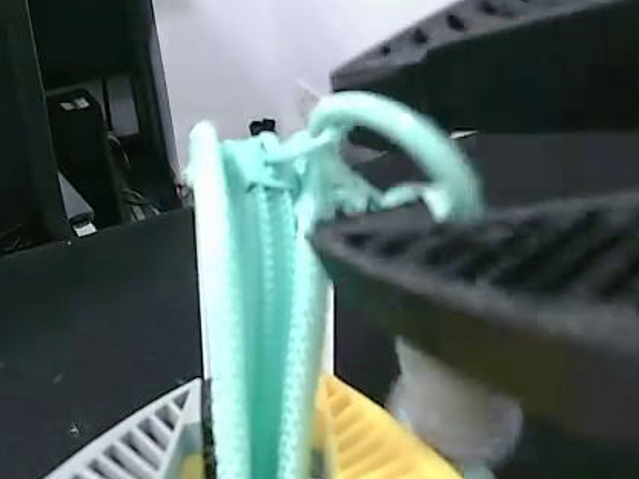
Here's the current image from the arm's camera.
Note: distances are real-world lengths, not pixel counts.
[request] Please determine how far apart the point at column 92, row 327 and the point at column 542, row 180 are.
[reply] Approximately 345 millimeters.
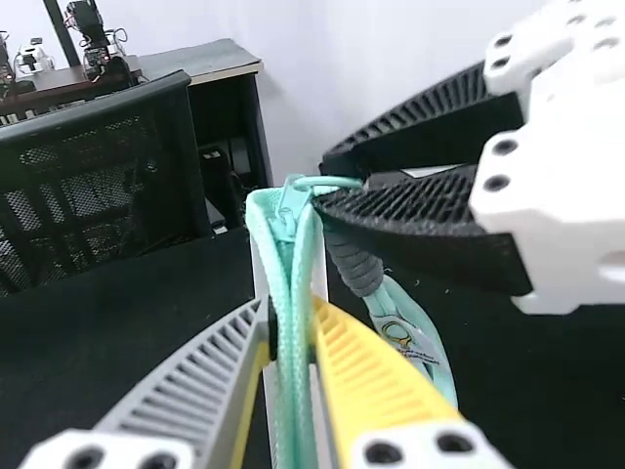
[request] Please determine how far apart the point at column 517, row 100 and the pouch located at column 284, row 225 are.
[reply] Approximately 85 millimeters.
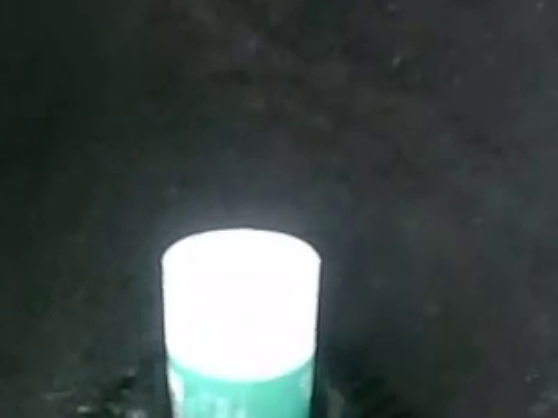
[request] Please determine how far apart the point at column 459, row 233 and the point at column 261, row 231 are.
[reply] Approximately 28 millimeters.
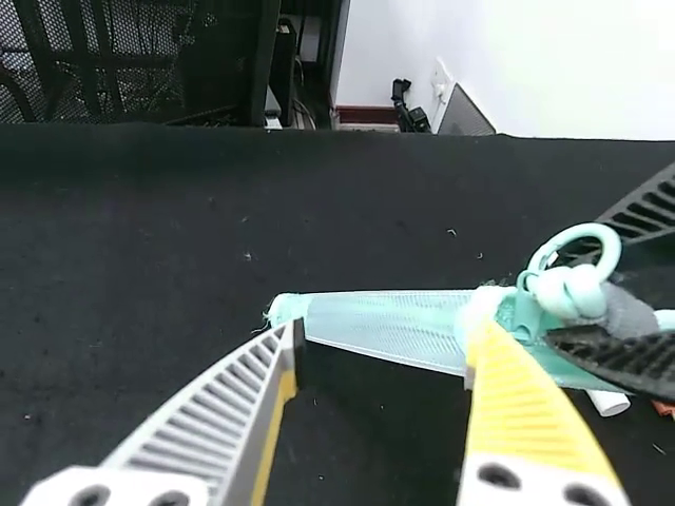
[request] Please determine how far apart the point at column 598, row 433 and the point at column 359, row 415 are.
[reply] Approximately 162 millimeters.
